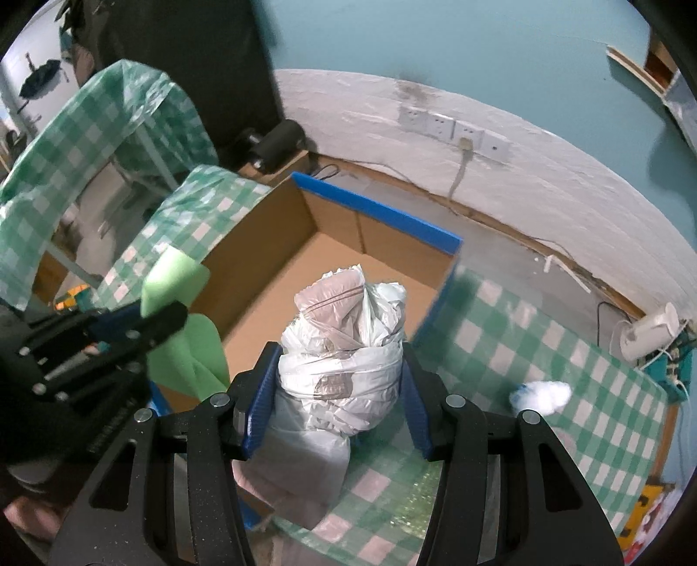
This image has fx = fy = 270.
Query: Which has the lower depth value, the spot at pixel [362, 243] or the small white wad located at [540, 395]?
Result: the small white wad located at [540, 395]
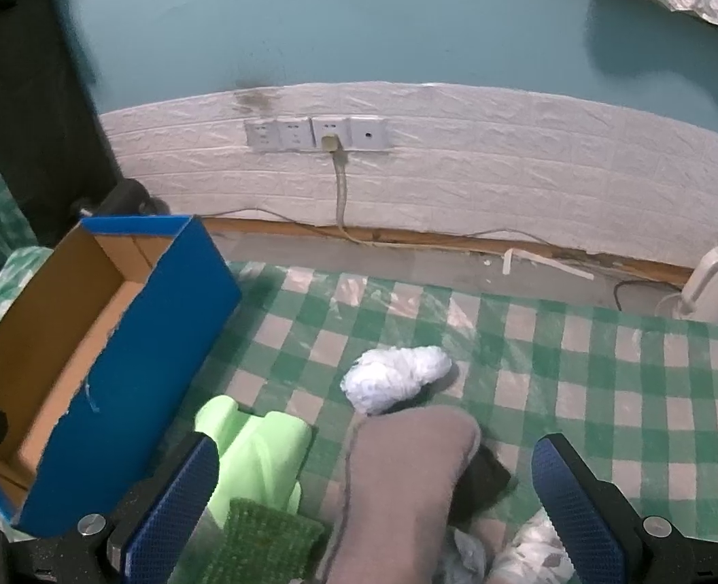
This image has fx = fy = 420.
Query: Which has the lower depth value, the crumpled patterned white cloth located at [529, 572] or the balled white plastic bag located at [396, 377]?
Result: the crumpled patterned white cloth
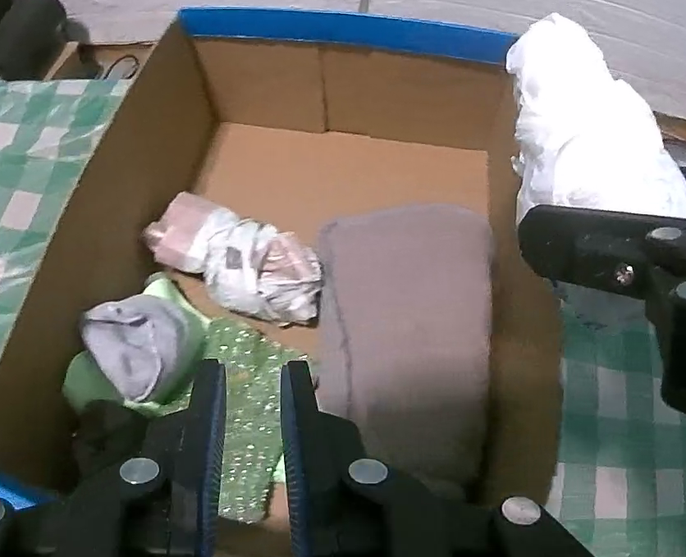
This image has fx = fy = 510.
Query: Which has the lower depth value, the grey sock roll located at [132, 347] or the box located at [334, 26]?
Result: the grey sock roll
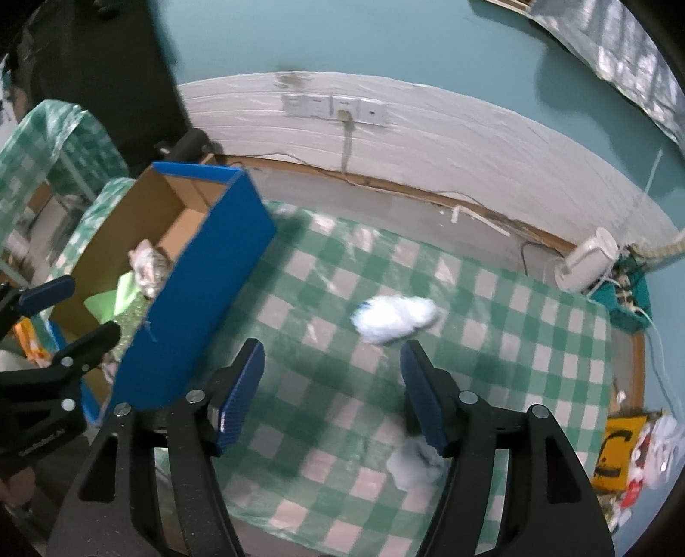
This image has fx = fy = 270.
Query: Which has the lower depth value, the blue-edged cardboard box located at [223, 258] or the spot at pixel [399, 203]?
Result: the blue-edged cardboard box located at [223, 258]
